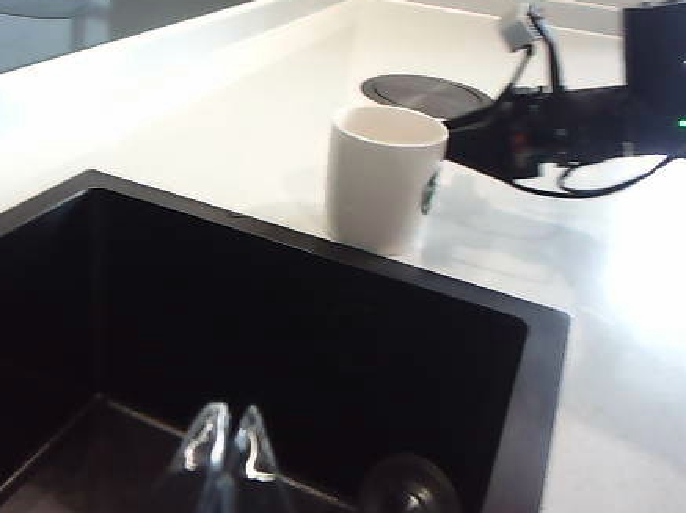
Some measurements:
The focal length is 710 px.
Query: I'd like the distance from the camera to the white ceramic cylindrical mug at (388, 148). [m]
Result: ~0.496 m.
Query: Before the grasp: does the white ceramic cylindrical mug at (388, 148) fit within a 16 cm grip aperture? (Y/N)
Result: Y.
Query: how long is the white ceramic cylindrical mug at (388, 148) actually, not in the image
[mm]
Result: ~114 mm.
